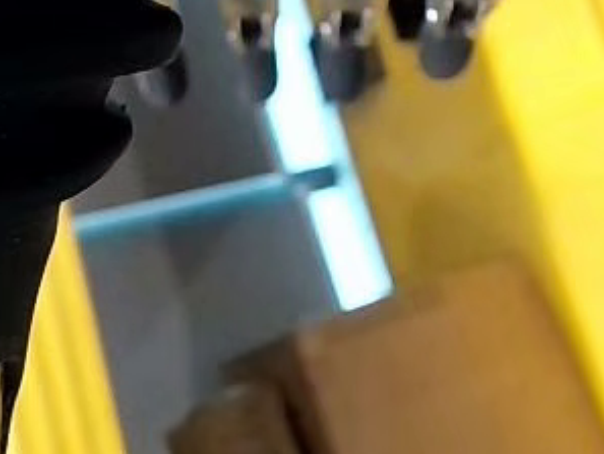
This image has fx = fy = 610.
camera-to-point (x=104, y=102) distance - 7.0 cm
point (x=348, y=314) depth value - 56.6 cm
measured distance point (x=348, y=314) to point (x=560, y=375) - 24.1 cm
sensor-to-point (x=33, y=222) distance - 6.6 cm
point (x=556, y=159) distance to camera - 59.7 cm
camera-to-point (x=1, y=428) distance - 8.3 cm
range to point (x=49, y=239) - 7.3 cm
